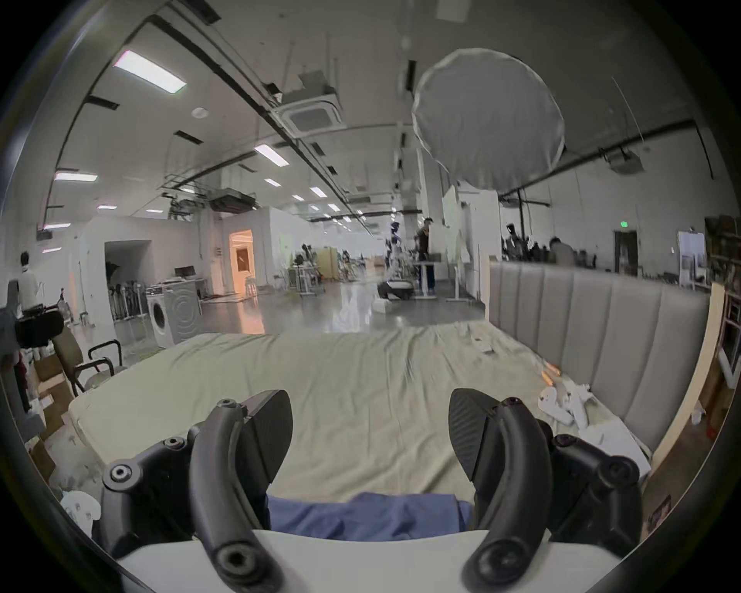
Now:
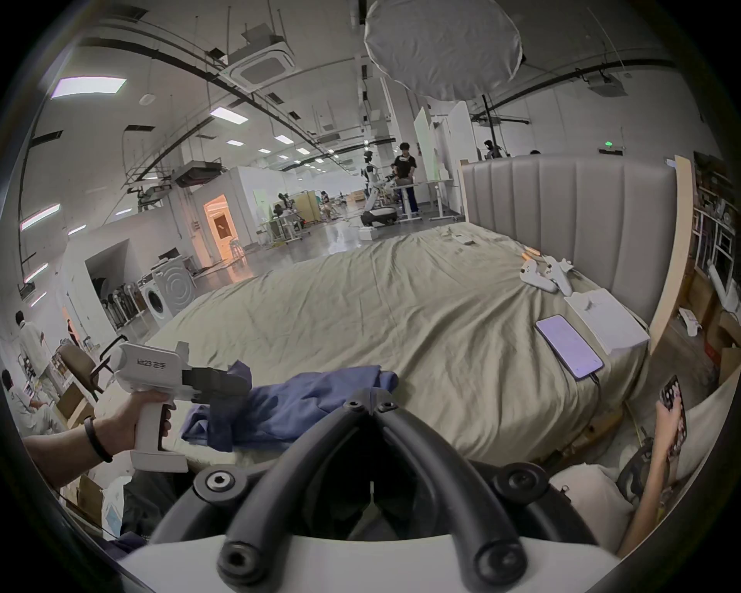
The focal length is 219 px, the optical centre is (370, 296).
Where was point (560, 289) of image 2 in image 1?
[576, 422]
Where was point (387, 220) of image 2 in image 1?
[403, 294]
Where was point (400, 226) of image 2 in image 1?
[415, 303]
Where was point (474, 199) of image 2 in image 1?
[498, 300]
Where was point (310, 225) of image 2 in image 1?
[327, 282]
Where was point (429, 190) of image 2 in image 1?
[448, 269]
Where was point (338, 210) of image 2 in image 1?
[356, 272]
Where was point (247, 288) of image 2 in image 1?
[252, 347]
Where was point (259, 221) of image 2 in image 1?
[279, 265]
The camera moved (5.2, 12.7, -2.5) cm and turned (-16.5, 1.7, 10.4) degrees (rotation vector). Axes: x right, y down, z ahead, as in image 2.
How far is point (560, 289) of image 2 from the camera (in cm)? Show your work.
In image 1: (576, 422)
Lens distortion: too large to triangulate
Depth ≈ 42.6 cm
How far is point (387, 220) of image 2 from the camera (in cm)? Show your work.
In image 1: (403, 294)
Lens distortion: small
Without the rotation = (403, 294) rotated by (16.5, -1.7, -10.4) degrees = (391, 224)
Parallax in x = 391 − 387 = 4 px, too small to triangulate
Depth ≈ 408.8 cm
